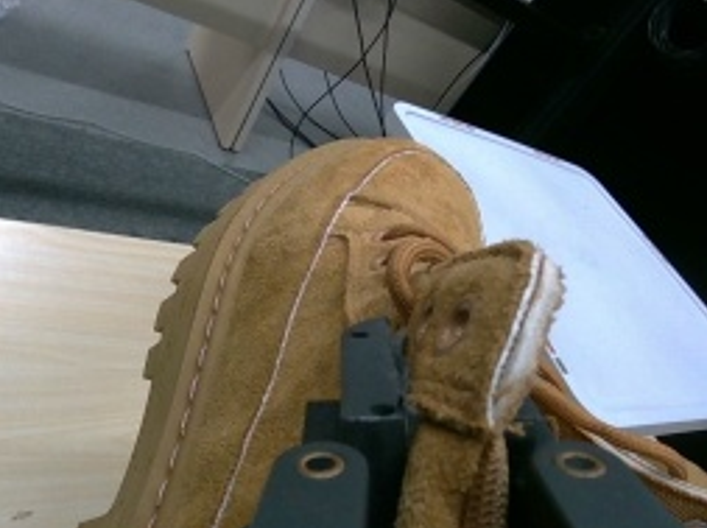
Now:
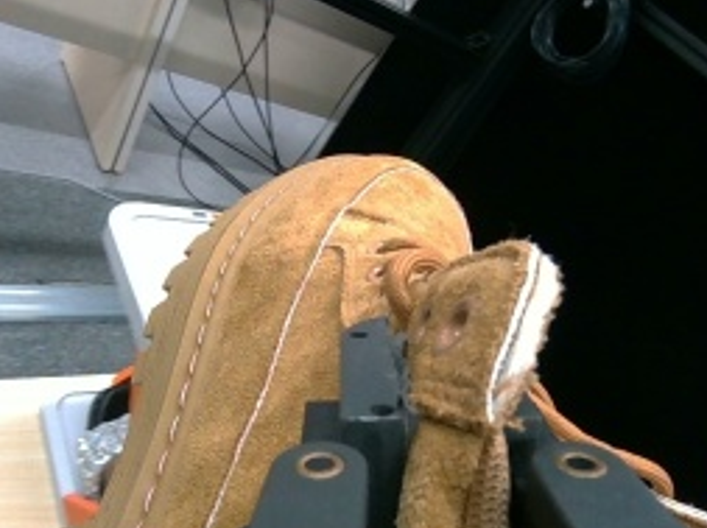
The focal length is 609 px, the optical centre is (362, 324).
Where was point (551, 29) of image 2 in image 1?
[668, 22]
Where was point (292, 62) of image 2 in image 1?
[404, 55]
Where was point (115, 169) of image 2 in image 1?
[234, 147]
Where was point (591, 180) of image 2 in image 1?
[698, 165]
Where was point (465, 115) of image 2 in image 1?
[576, 103]
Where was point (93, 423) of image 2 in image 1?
hidden
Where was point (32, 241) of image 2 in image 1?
[166, 205]
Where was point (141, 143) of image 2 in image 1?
[256, 127]
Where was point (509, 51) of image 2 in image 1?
[625, 43]
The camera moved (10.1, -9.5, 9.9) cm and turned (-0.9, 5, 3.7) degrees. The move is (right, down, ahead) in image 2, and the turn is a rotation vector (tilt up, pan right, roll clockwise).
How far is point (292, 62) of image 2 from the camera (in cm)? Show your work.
In image 1: (404, 55)
Lens distortion: small
Corrected for the turn = (404, 55) rotated by (0.9, -5, -3.7) degrees = (333, 43)
Parallax in x = 333 − 292 = 41 px
Pixels from centre = 333 − 362 = -29 px
Depth = (focal length × move right − pixels from centre × move ahead) / parallax = (609 × 10.1 − (-29) × 9.9) / 41 = (6150.9 − (-287.1)) / 41 = 6438 / 41 = 157.0 cm
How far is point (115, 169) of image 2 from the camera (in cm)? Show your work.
In image 1: (234, 147)
Lens distortion: small
Corrected for the turn = (234, 147) rotated by (0.9, -5, -3.7) degrees = (165, 143)
Parallax in x = 165 − 115 = 50 px
Pixels from centre = 165 − 362 = -197 px
Depth = (focal length × move right − pixels from centre × move ahead) / parallax = (609 × 10.1 − (-197) × 9.9) / 50 = (6150.9 − (-1950.3)) / 50 = 8101.2 / 50 = 162.0 cm
